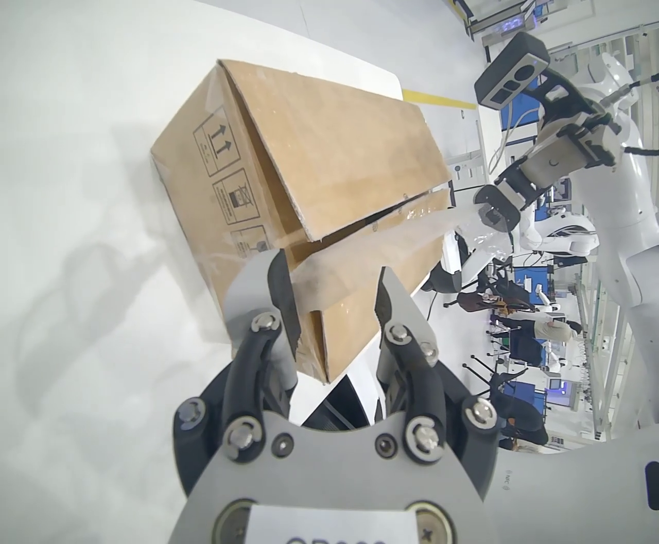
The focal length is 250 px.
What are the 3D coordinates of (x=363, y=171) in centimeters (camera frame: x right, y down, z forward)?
(2.3, -8.6, 20.9)

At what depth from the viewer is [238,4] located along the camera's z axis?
96.6cm

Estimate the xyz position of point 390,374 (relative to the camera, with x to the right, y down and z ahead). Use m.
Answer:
(0.018, 0.034, 0.082)

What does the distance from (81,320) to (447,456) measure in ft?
0.950

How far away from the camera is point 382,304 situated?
0.113 metres

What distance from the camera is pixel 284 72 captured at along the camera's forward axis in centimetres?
16.7

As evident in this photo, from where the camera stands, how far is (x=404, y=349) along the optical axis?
0.273 ft

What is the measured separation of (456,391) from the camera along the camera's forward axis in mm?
73

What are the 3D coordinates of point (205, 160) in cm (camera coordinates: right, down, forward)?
(-9.8, -8.4, 18.1)

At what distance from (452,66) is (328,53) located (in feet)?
12.725

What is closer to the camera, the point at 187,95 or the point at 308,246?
the point at 308,246

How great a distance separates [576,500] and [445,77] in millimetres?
3901

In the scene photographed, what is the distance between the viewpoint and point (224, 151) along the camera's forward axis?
163mm

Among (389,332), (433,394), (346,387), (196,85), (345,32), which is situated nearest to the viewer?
(433,394)

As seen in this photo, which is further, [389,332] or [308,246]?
[308,246]

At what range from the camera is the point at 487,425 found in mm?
65

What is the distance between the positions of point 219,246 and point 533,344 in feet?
15.432

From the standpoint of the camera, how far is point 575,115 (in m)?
0.246

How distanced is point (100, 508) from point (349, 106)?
1.448 feet

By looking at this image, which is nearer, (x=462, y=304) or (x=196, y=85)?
(x=196, y=85)

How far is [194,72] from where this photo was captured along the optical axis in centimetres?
26.8

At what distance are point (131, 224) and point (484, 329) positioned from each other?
479.0 cm

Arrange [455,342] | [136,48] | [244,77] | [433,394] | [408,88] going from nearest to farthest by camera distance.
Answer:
[433,394] < [244,77] < [136,48] < [408,88] < [455,342]
